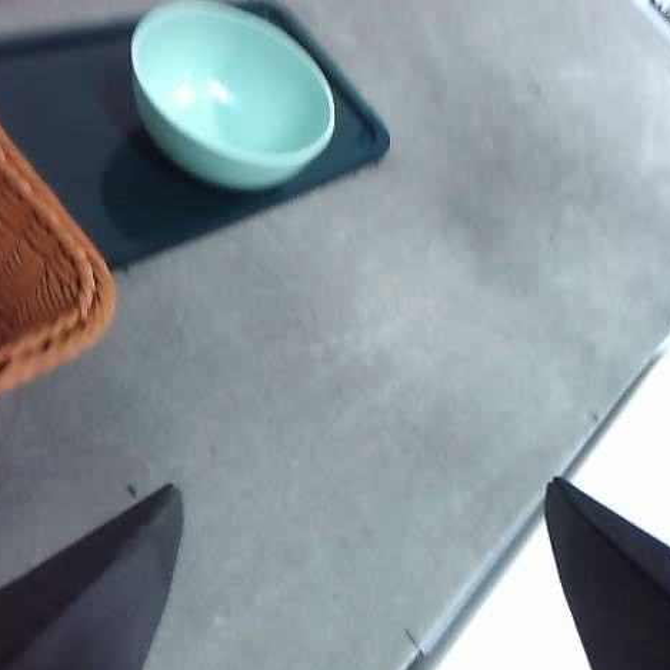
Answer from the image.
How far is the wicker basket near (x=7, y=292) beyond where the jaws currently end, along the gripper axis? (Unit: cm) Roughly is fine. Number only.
19
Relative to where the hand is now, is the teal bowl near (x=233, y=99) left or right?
left
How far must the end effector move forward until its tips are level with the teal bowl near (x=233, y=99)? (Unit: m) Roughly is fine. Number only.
0.36
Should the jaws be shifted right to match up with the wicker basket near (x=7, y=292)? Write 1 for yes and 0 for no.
0
